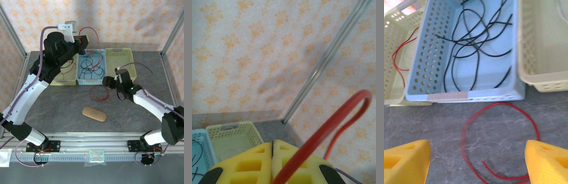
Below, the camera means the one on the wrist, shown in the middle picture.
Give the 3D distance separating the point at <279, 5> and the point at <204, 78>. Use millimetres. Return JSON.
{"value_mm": 341}
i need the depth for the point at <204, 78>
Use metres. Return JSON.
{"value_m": 0.492}
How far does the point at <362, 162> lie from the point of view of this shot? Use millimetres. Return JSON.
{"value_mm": 663}
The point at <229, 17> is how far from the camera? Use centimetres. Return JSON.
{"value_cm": 41.5}
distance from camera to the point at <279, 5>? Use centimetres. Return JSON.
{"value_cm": 47.6}
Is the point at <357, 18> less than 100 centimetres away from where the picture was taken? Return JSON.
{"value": true}
